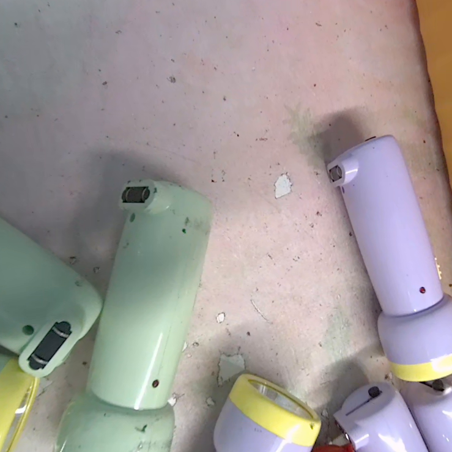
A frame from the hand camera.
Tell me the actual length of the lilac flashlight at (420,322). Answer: About 117 millimeters.
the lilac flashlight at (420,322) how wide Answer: Around 35 millimeters across.
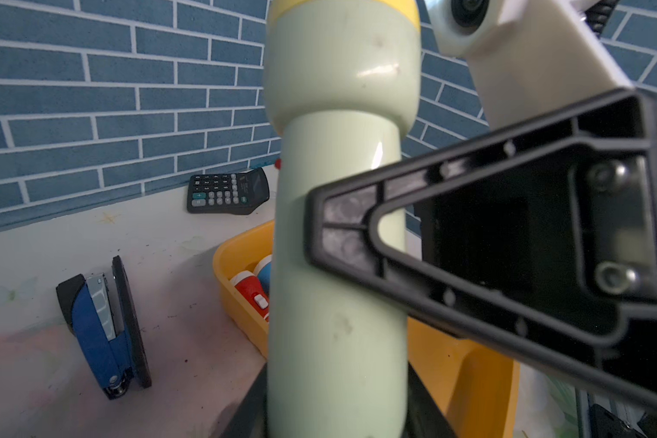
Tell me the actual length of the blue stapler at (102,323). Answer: About 130 millimeters.
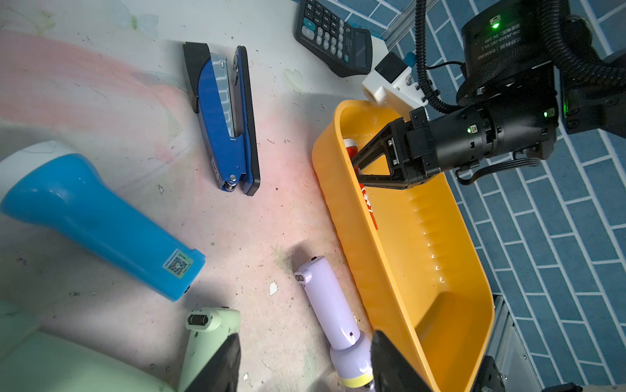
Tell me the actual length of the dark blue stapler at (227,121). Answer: About 135 millimeters.
